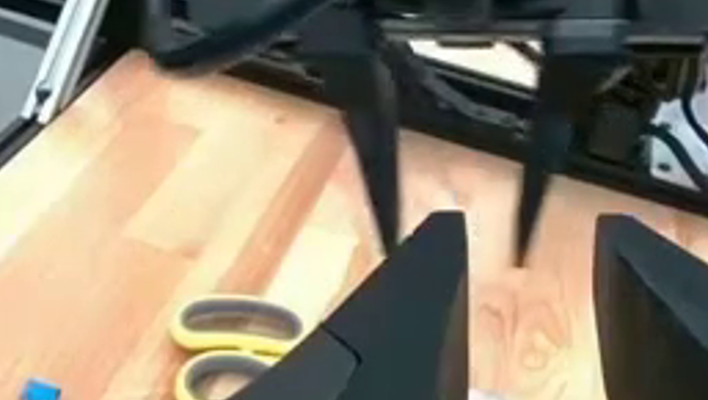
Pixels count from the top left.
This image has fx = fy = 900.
the point at (177, 268) depth from viewpoint: 508 millimeters
the point at (304, 371) depth: 68 millimeters
the point at (257, 70) distance from lens: 646 millimeters
3D distance between the point at (128, 197) and the point at (329, 122): 152 millimeters
the point at (128, 197) distance to camera: 546 millimeters
depth at the point at (329, 122): 628 millimeters
range to the point at (568, 172): 614 millimeters
